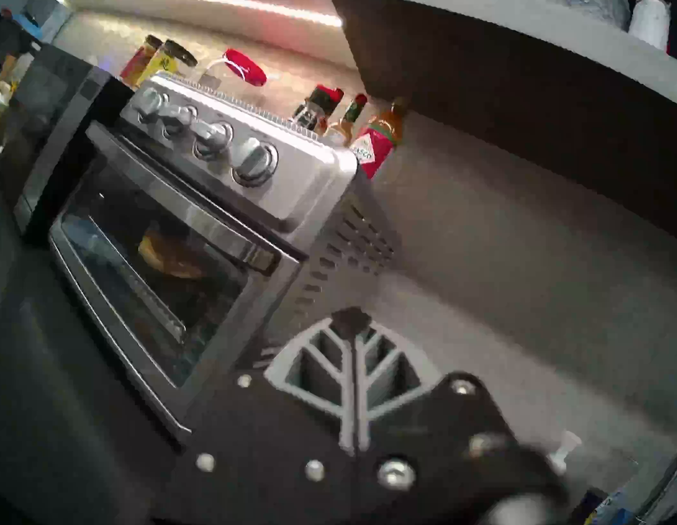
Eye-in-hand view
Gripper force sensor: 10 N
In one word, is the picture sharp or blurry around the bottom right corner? Blurry
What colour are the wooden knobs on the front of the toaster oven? The knobs aren't wooden; they are silver and look metallic.
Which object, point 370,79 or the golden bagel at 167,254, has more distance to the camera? point 370,79
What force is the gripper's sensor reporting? The gripper's force sensor reports 10 N.
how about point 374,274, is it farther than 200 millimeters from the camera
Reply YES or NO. YES
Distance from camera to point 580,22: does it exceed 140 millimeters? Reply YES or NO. YES
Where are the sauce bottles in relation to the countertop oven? Behind the oven
